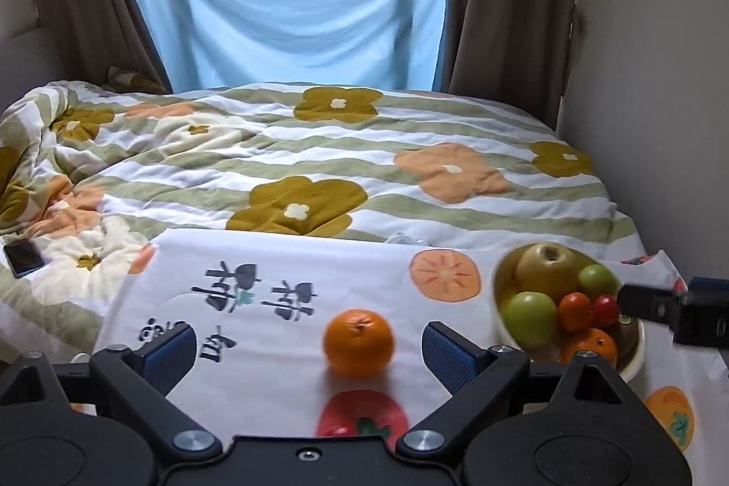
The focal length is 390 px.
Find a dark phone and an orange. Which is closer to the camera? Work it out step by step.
Dark phone: pixel (23, 258), depth ≈ 70.8 cm
Orange: pixel (357, 343), depth ≈ 30.3 cm
Comparison: 30.3 < 70.8
Closer to the camera: orange
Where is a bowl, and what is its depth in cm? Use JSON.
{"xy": [630, 365], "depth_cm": 27.5}
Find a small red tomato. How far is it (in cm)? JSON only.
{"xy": [604, 308], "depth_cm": 29.9}
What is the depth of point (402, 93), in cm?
125.3
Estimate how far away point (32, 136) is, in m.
0.830
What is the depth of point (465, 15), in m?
1.196
